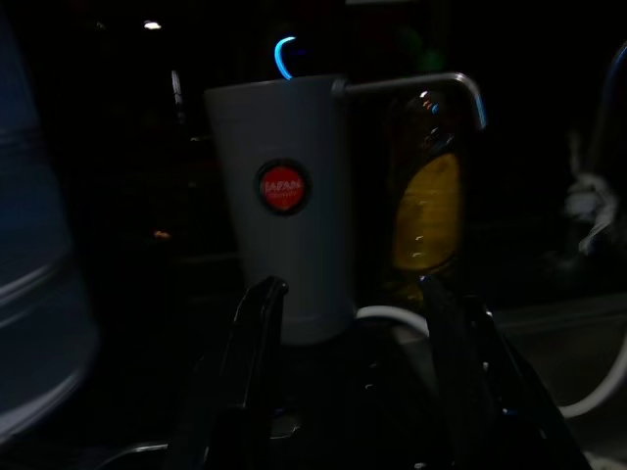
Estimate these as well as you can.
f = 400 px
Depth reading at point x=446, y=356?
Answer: ~8.7 cm
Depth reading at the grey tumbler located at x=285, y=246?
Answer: ~34.0 cm
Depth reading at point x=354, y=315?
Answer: ~41.4 cm
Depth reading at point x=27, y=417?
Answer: ~29.8 cm
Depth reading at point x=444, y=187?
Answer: ~42.7 cm
